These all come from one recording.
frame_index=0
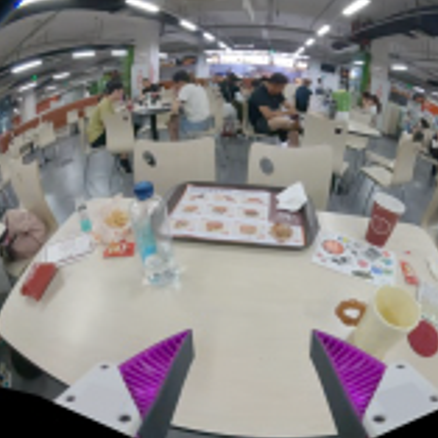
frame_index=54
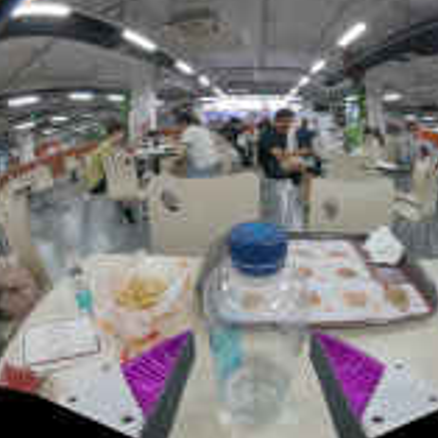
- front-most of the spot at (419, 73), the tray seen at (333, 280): the tray seen at (333, 280)
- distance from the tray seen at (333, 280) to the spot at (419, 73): 7.107 m
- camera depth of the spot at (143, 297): 0.325 m
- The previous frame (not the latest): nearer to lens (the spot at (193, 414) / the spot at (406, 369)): the spot at (406, 369)
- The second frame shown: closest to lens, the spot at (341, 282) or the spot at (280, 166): the spot at (341, 282)
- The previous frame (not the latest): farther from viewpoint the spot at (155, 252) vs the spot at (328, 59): the spot at (328, 59)
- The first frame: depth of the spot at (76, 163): 3.552 m
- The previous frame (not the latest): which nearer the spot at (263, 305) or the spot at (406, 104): the spot at (263, 305)
